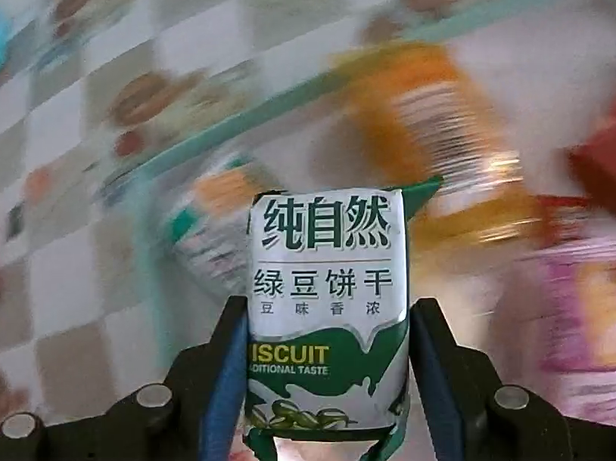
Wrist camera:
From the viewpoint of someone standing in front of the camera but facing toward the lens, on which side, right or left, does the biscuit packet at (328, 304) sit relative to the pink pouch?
Right
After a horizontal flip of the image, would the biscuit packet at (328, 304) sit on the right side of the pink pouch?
Yes
